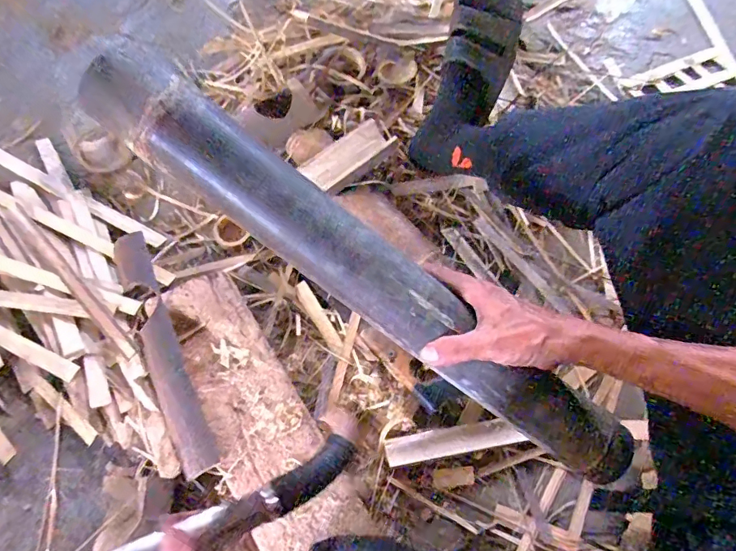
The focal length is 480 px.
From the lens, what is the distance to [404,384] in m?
0.616

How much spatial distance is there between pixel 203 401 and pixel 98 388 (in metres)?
0.141

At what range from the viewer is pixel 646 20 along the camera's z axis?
925mm

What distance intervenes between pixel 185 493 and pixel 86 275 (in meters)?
0.330

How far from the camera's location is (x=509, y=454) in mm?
592

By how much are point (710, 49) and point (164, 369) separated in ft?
3.584

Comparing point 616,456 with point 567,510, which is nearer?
point 616,456

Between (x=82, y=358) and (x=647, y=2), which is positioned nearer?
(x=82, y=358)

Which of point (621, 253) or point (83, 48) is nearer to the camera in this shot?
point (621, 253)

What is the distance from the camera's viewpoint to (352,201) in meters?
0.686

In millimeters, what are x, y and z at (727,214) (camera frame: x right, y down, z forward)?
(320, -55, 424)

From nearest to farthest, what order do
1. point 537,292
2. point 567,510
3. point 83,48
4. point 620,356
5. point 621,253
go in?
point 620,356 < point 621,253 < point 567,510 < point 537,292 < point 83,48

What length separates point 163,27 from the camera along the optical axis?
2.959 feet

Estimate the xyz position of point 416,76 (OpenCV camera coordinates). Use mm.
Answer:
(80, -332, 793)

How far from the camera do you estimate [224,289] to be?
63.9 cm

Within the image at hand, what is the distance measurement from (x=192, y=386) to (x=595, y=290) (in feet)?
1.865

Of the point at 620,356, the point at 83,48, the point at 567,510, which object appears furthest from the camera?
the point at 83,48

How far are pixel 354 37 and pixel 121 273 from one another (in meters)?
0.504

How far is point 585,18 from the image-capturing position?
3.080 ft

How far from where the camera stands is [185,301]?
24.91 inches

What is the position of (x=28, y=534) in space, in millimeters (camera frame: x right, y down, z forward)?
(-382, 291, 535)

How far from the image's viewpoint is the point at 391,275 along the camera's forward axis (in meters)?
0.393

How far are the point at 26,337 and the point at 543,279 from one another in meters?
0.715
